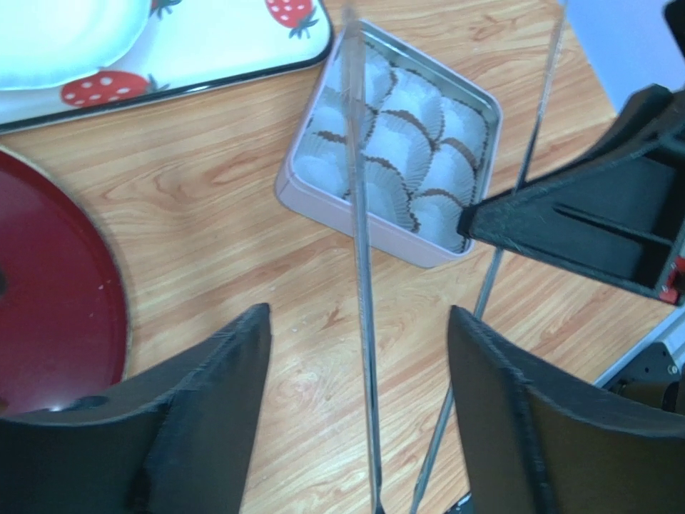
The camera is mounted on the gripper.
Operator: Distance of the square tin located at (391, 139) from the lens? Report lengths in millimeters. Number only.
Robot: 453
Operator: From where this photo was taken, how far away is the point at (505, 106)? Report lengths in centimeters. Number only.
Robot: 55.3
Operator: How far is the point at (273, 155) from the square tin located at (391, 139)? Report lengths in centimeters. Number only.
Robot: 11.5
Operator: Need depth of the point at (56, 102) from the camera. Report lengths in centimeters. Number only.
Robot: 37.4
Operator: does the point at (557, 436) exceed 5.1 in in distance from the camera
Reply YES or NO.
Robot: NO
